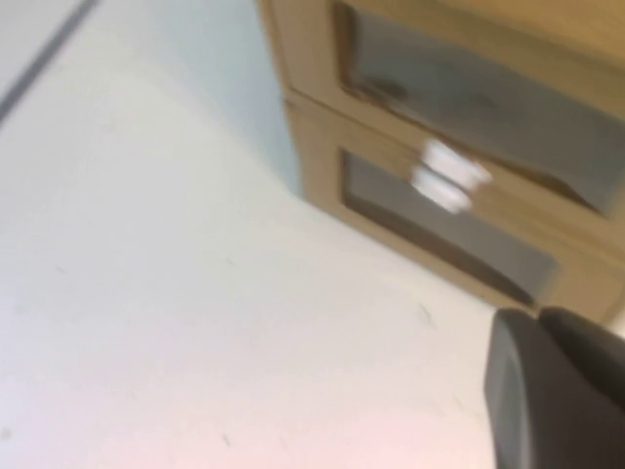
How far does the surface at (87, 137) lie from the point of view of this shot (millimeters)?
I'd say 668 millimeters.
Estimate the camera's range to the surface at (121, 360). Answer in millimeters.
Roughly 532 millimeters.
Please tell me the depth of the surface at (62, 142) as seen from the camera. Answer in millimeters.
Around 672 millimeters.
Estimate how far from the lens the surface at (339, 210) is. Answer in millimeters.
About 539 millimeters from the camera.
